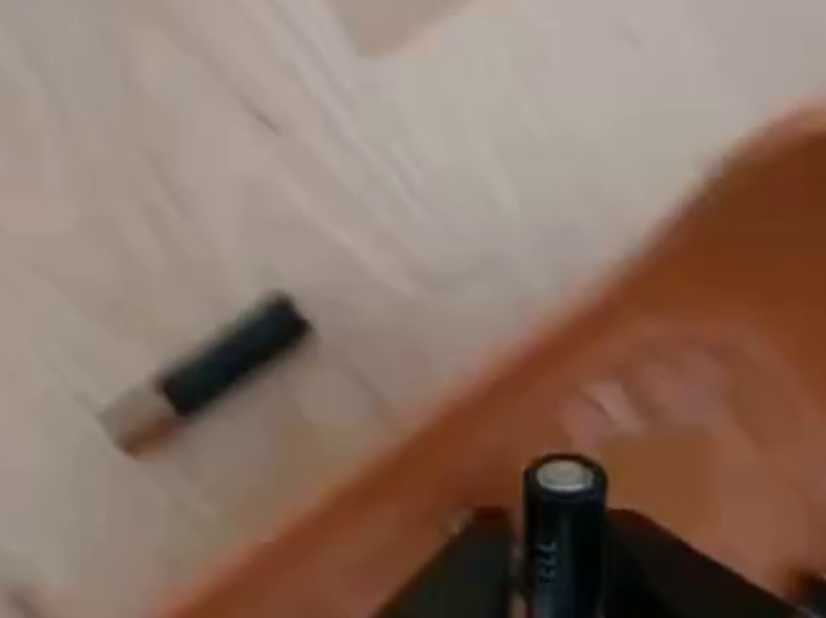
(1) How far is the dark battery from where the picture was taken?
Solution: around 9.3 cm
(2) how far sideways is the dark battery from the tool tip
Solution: left by 0.2 cm
